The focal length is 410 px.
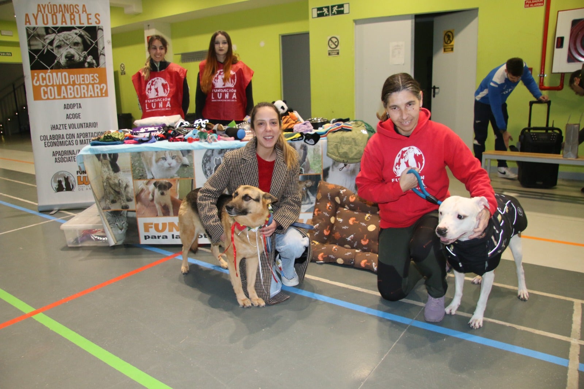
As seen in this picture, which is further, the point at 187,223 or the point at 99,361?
the point at 187,223

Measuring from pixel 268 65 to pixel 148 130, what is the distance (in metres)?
5.82

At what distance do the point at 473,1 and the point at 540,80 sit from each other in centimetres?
151

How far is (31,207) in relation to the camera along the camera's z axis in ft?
16.5

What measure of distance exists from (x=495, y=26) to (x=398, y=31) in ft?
4.83

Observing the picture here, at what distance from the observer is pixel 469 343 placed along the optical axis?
2.07 meters

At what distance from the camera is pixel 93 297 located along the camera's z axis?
2705 mm

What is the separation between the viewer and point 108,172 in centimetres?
342

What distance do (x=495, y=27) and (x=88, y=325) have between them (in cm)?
628

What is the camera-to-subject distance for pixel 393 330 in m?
2.22

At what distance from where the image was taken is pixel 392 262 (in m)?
2.36

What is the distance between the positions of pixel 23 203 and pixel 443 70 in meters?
6.59

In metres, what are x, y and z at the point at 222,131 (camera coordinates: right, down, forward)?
(-0.61, -0.56, 3.63)

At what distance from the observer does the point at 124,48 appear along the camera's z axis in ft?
38.5

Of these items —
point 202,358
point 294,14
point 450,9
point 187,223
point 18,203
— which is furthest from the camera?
point 294,14

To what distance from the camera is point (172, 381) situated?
6.14ft

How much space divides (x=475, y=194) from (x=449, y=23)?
5.62 meters

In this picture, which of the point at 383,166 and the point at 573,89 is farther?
the point at 573,89

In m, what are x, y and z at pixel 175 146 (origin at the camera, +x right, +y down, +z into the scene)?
(-0.95, -0.40, 3.37)

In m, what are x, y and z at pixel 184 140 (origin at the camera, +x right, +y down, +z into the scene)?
(-0.92, -0.46, 3.50)

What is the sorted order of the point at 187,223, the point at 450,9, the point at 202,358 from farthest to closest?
the point at 450,9 > the point at 187,223 > the point at 202,358

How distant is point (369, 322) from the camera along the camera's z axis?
7.56 feet
